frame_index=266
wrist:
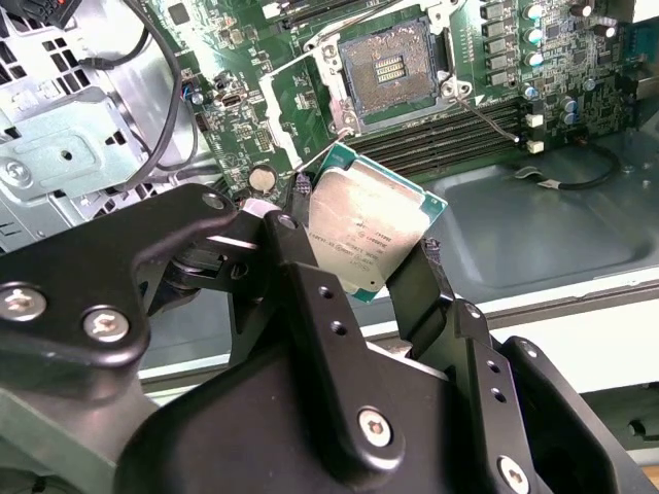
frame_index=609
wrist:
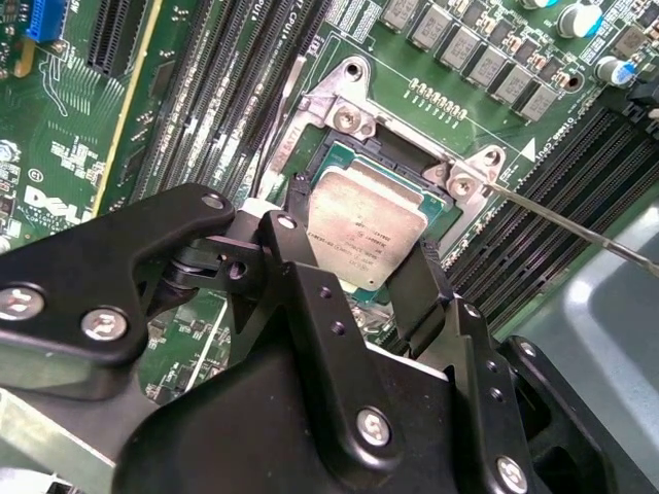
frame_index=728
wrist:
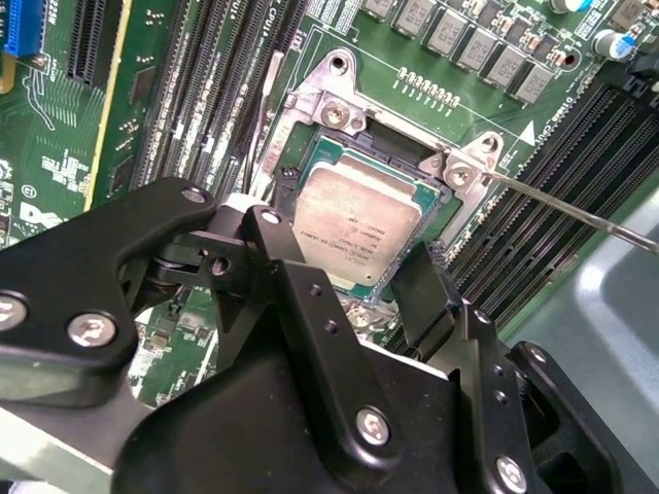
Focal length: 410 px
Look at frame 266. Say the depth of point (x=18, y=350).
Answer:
roughly 0.054 m
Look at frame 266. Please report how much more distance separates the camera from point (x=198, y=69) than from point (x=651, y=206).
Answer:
roughly 0.047 m
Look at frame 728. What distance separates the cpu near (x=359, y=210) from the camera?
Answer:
roughly 0.141 m
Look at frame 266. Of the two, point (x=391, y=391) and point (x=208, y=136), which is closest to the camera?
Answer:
point (x=391, y=391)
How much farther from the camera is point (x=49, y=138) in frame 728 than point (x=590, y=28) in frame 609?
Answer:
0.024 m
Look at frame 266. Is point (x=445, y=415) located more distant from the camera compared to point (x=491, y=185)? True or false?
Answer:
false
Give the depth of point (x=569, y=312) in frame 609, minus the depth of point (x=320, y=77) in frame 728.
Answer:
0.039 m
